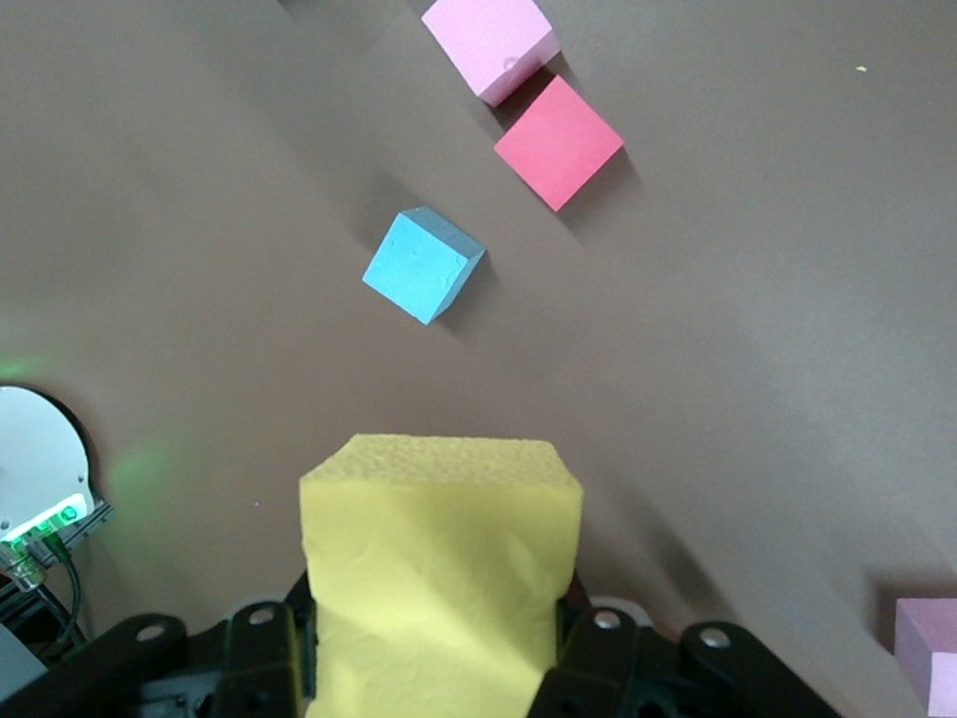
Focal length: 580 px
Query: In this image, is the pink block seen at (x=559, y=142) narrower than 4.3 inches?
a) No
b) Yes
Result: b
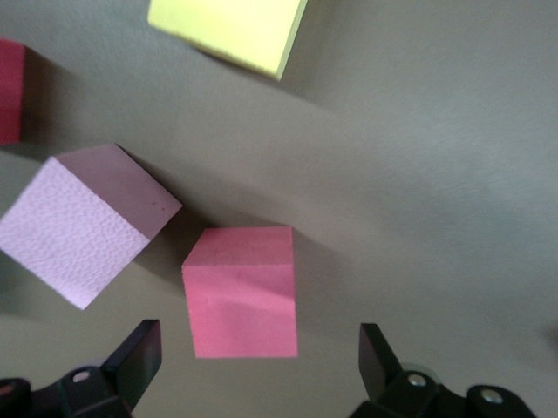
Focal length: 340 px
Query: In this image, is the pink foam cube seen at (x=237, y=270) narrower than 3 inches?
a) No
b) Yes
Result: b
